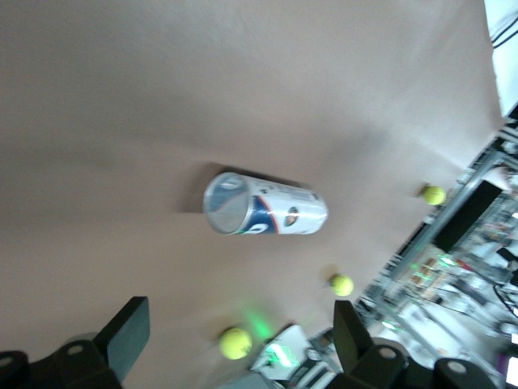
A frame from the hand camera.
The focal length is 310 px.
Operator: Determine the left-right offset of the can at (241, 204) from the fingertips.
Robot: left 0.5 inches
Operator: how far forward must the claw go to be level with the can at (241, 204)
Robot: 8.2 inches
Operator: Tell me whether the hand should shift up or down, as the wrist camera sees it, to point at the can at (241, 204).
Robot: up
